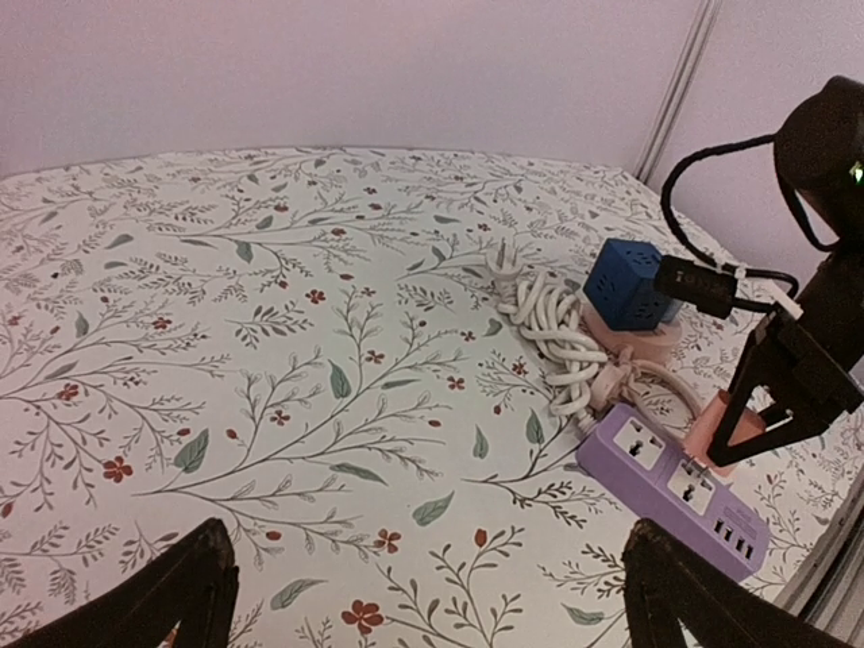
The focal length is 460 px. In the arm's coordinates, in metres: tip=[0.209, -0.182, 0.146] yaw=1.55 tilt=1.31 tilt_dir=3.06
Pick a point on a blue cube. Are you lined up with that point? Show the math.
Blue cube: at (618, 286)
Where the gripper would land if lowered straight down: (359, 646)
Offset right in the picture ≈ 0.180 m
Offset up in the picture ≈ 0.258 m
Picture right, in the arm's axes = (cos(yaw), sin(yaw)) = (cos(1.55), sin(1.55)) = (0.021, 1.000)
Picture up, in the arm's axes = (-sin(yaw), cos(yaw)) = (-1.000, 0.021)
Move = offset right × picture right + offset up × picture up = 0.180 × (0.021, 1.000) + 0.258 × (-1.000, 0.021) = (-0.254, 0.185) m
Goal = tip + move = (0.209, -0.182) + (-0.254, 0.185) = (-0.045, 0.003) m
Distance to move = √((-0.254)² + 0.185²) = 0.314 m
Lined up (within 0.02 m)? 0.314 ≥ 0.02, so no
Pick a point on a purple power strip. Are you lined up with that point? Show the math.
Purple power strip: at (628, 455)
Where the gripper would land if lowered straight down: (359, 646)
Offset right in the picture ≈ 0.162 m
Offset up in the picture ≈ 0.115 m
Picture right, in the arm's axes = (cos(yaw), sin(yaw)) = (cos(1.55), sin(1.55)) = (0.021, 1.000)
Picture up, in the arm's axes = (-sin(yaw), cos(yaw)) = (-1.000, 0.021)
Move = offset right × picture right + offset up × picture up = 0.162 × (0.021, 1.000) + 0.115 × (-1.000, 0.021) = (-0.112, 0.164) m
Goal = tip + move = (0.209, -0.182) + (-0.112, 0.164) = (0.097, -0.018) m
Distance to move = √((-0.112)² + 0.164²) = 0.199 m
Lined up (within 0.02 m)? 0.199 ≥ 0.02, so no
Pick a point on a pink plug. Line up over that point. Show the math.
Pink plug: at (751, 425)
Where the gripper would land if lowered straight down: (359, 646)
Offset right in the picture ≈ 0.219 m
Offset up in the picture ≈ 0.100 m
Picture right, in the arm's axes = (cos(yaw), sin(yaw)) = (cos(1.55), sin(1.55)) = (0.021, 1.000)
Picture up, in the arm's axes = (-sin(yaw), cos(yaw)) = (-1.000, 0.021)
Move = offset right × picture right + offset up × picture up = 0.219 × (0.021, 1.000) + 0.100 × (-1.000, 0.021) = (-0.095, 0.221) m
Goal = tip + move = (0.209, -0.182) + (-0.095, 0.221) = (0.114, 0.039) m
Distance to move = √((-0.095)² + 0.221²) = 0.241 m
Lined up to begin with (within 0.02 m)? 0.241 ≥ 0.02, so no
